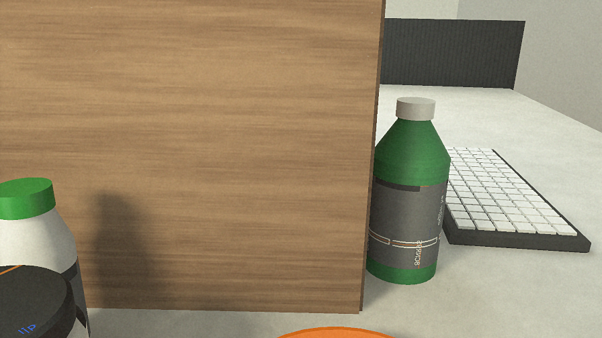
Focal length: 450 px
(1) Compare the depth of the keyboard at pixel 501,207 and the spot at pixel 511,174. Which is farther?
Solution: spot at pixel 511,174
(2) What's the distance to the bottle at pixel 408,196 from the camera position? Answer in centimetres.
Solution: 34.6
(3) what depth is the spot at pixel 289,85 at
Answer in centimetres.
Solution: 27.8
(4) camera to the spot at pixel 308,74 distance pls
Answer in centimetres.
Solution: 27.6
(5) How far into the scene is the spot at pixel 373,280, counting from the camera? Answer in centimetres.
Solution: 37.7
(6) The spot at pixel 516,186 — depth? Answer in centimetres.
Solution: 54.4
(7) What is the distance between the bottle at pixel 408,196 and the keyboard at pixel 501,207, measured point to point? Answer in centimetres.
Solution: 19.3
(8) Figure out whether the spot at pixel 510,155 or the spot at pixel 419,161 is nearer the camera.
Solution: spot at pixel 419,161
